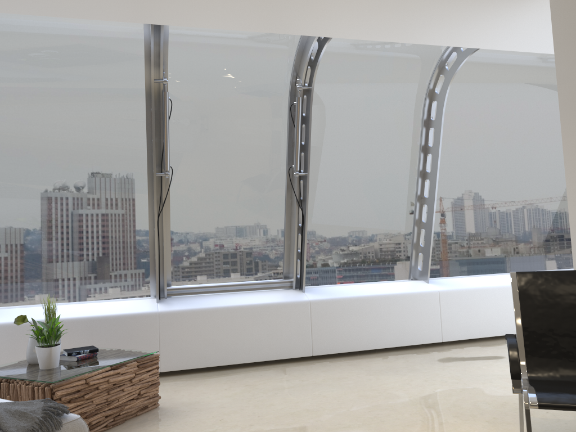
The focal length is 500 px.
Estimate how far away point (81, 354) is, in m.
3.727
